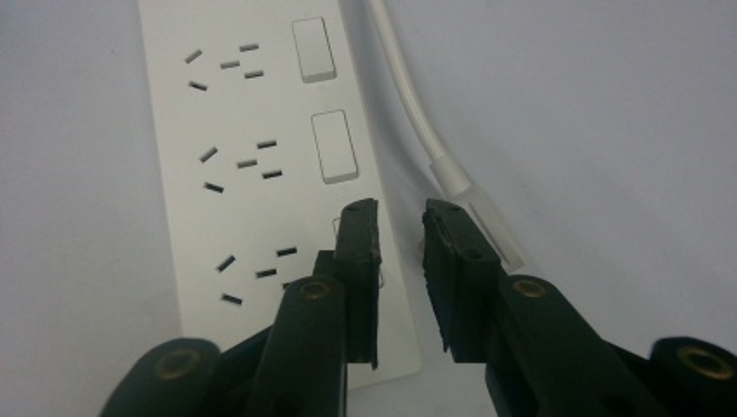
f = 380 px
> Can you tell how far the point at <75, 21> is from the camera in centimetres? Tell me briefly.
Roughly 18.3 cm.
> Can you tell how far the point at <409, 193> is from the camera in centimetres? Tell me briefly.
Roughly 17.5 cm.
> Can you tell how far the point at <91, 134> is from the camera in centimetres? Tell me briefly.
Roughly 17.5 cm.
